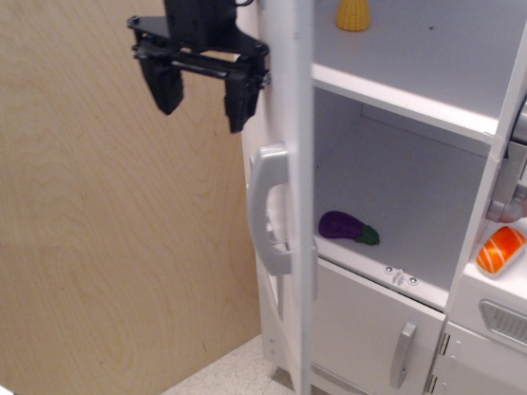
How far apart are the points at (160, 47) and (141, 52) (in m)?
0.015
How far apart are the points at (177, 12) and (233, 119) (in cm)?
8.0
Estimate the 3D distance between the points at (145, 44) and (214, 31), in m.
0.056
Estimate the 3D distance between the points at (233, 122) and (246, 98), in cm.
2.6
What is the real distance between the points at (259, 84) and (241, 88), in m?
0.013
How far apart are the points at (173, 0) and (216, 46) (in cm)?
3.8
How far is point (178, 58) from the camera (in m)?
0.398
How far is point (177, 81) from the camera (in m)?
0.429
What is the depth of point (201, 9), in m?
0.355
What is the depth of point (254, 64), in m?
0.379
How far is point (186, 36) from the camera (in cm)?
37.3
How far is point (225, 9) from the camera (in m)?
0.382
